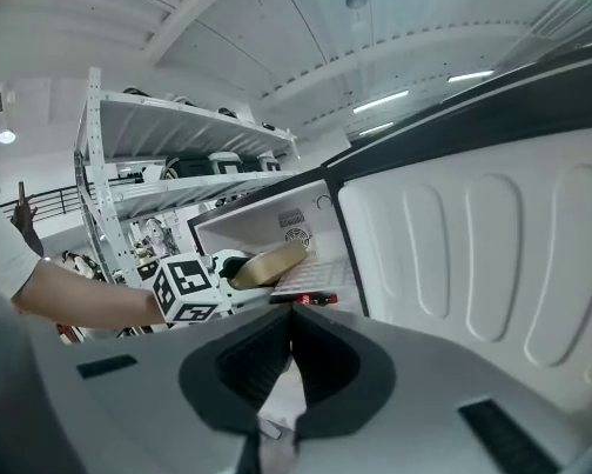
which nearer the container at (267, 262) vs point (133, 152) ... The container at (267, 262)
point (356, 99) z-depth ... 3.221 metres
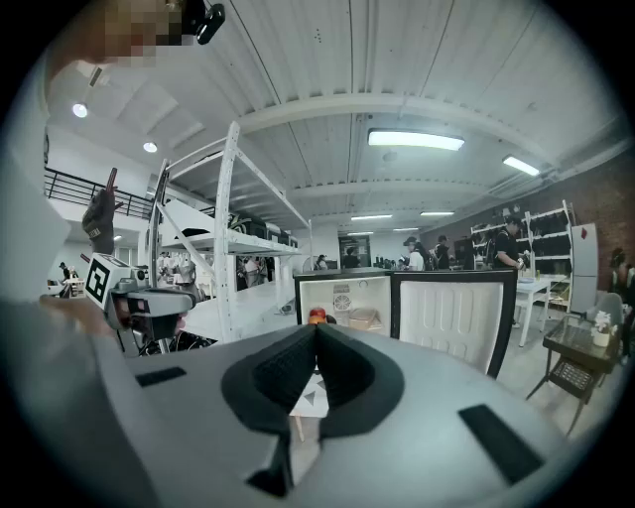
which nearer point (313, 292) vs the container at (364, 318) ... The container at (364, 318)
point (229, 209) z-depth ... 1.341 metres
